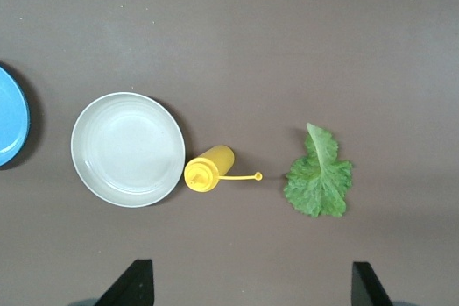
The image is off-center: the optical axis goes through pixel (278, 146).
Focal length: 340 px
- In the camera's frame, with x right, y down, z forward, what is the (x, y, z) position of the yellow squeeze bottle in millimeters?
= (-91, 33, 445)
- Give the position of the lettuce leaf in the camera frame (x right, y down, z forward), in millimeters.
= (69, 51, 574)
